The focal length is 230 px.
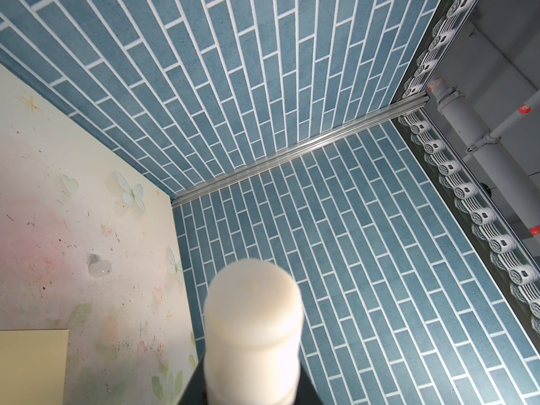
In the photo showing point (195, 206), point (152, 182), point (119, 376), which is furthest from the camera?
point (195, 206)

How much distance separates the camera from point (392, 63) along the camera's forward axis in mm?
683

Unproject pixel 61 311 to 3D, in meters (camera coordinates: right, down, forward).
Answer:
(-0.303, 0.147, 0.289)

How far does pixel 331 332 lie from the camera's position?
2.115 ft

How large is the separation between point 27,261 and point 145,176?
0.465 metres

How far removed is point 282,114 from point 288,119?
30 mm

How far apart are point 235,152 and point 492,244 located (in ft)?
2.553

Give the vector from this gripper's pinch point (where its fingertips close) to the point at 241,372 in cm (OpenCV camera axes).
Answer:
(0.4, -2.4, -4.3)

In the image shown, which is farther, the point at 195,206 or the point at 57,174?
the point at 195,206

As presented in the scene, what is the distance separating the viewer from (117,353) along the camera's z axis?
35.4cm

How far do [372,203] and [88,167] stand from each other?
30.40 inches

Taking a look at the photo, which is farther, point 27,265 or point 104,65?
point 104,65

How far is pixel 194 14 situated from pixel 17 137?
13.54 inches

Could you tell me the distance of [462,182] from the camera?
751mm

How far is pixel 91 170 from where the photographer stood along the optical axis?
1.488ft

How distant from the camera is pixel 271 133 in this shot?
0.748m

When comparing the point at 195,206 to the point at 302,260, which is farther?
the point at 195,206

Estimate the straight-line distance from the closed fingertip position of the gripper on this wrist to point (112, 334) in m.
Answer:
0.412

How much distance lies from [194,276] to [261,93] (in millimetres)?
569

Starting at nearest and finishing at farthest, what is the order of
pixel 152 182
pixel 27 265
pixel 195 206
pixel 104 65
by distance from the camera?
pixel 27 265 → pixel 104 65 → pixel 152 182 → pixel 195 206

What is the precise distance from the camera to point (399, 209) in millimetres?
741

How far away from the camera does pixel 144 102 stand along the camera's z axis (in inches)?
19.88

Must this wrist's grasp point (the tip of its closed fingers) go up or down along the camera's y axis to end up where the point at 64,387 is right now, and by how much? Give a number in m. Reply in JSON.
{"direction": "down", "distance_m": 0.170}

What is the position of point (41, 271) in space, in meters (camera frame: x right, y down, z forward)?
(-0.324, 0.089, 0.283)

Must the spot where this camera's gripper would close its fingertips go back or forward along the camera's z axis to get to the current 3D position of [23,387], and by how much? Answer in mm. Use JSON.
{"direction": "forward", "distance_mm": 126}

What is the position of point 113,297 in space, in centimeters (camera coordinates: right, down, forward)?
(-29.7, 16.7, 38.9)

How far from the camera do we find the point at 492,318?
62.0 cm
